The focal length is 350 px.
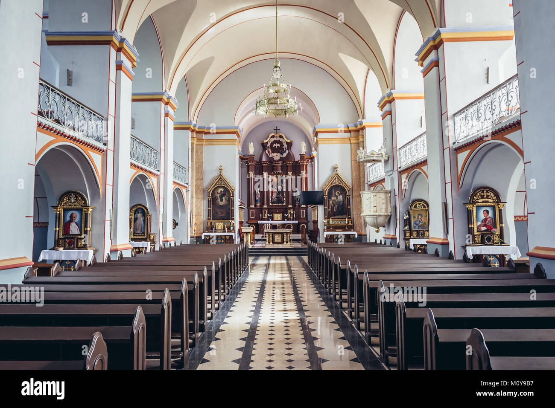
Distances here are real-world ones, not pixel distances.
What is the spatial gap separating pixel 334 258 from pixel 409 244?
5.56m

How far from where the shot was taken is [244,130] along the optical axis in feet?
77.1

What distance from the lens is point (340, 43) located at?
14.0 m

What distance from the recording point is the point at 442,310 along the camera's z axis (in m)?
2.76

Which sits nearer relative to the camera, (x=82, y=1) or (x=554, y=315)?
(x=554, y=315)

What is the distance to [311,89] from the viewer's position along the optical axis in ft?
56.3

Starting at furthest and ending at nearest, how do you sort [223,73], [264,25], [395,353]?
[223,73]
[264,25]
[395,353]

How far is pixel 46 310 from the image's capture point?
274 cm

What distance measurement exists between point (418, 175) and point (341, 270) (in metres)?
6.31

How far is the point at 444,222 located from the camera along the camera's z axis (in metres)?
7.96

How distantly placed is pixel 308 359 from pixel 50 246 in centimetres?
633

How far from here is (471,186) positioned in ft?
25.1

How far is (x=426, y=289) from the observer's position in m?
3.62

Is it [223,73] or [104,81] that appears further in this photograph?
[223,73]

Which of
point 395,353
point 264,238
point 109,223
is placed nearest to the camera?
point 395,353

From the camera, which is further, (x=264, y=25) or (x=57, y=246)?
(x=264, y=25)

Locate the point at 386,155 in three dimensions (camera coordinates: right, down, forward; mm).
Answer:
(3860, -1707, 12500)

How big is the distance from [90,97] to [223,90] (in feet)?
32.1

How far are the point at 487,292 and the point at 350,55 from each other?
41.1 ft

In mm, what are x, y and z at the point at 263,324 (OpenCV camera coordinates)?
(-207, 1745, 5102)

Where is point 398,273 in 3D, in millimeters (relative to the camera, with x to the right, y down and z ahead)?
(1664, 951, 4855)

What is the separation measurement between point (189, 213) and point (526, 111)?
13225 millimetres

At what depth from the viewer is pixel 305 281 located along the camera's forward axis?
348 inches
